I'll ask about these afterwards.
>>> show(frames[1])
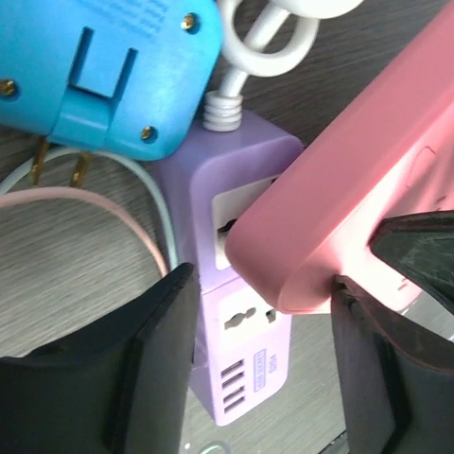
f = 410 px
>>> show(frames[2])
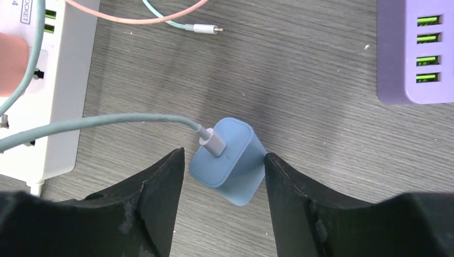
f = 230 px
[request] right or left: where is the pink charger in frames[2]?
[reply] left
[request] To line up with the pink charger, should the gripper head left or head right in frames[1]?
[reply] right
